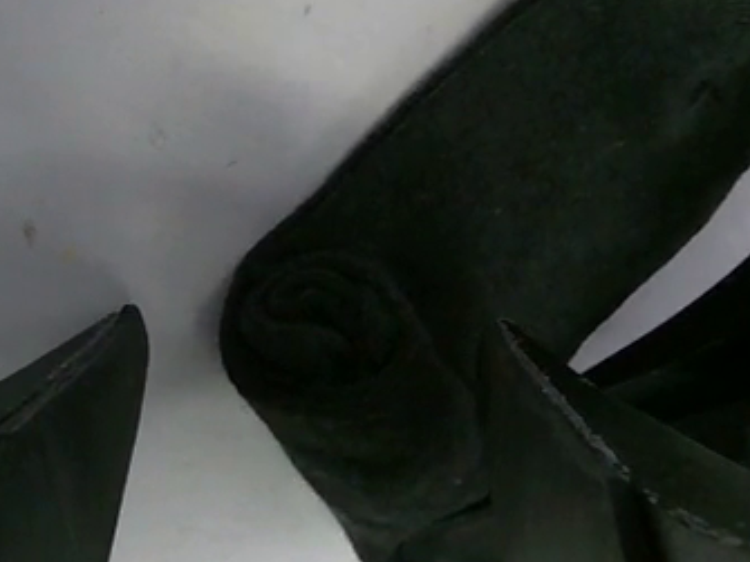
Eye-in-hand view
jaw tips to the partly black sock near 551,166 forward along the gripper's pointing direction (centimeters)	4
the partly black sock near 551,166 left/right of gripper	right
